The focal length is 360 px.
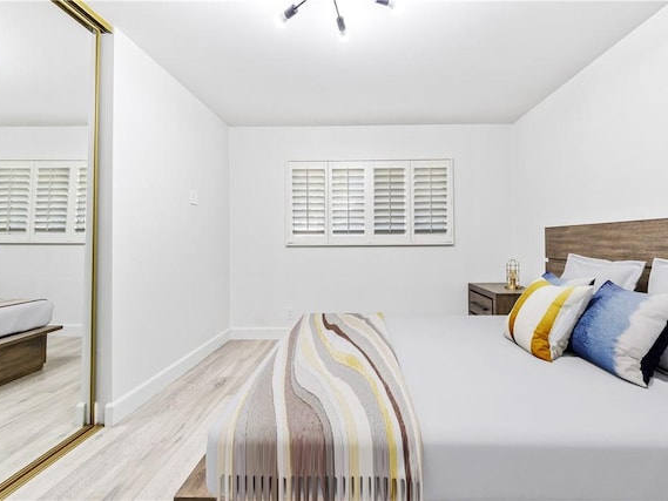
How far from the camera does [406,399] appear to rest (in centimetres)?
119

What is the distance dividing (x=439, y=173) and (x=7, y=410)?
13.1ft

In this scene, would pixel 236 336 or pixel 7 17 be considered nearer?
pixel 7 17

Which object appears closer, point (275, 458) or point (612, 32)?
point (275, 458)

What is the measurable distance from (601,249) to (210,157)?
11.8ft

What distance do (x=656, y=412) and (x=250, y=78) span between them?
3214mm

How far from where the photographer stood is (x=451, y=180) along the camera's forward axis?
13.3 ft

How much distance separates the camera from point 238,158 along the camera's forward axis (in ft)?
13.9

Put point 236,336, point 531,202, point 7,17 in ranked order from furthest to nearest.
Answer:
point 236,336 → point 531,202 → point 7,17

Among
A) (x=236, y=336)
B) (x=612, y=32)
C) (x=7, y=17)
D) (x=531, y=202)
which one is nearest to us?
(x=7, y=17)

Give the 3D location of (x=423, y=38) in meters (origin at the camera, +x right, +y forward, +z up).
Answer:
(0.60, 2.36, 1.43)

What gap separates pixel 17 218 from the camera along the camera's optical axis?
179 cm

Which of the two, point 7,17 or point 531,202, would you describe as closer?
point 7,17

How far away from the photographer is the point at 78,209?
2.19 meters

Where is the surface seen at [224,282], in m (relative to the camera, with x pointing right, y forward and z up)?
(-1.24, 4.12, -0.36)

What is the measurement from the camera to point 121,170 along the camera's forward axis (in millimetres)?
2406

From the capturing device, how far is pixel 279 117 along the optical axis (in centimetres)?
388

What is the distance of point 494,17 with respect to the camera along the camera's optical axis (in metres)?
2.13

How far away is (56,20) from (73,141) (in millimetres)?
652

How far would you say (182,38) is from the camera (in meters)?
2.45

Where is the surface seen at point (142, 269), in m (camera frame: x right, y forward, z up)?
(-1.38, 2.64, -0.14)

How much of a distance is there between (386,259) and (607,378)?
9.22 ft

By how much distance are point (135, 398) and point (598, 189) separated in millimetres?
3636
